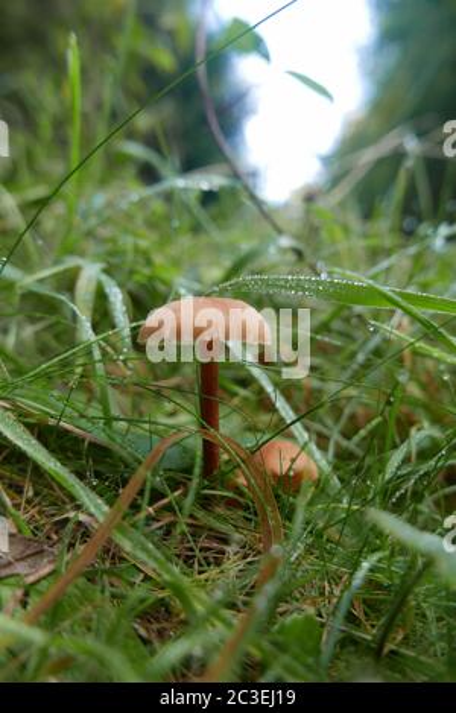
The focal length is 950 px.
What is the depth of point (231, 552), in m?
0.262
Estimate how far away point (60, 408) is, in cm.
28.0
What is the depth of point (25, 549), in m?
0.248
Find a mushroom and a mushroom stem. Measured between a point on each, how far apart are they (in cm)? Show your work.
Mushroom: pixel (210, 345), depth ≈ 27.7 cm
Mushroom stem: pixel (210, 415), depth ≈ 28.6 cm
Difference in the image plane ≈ 2.1 cm
Depth difference = 28.6 - 27.7 = 0.9 cm
Straight-line distance = √(difference in the image plane² + depth difference²) = √(2.1² + 0.9²) = 2.3 cm
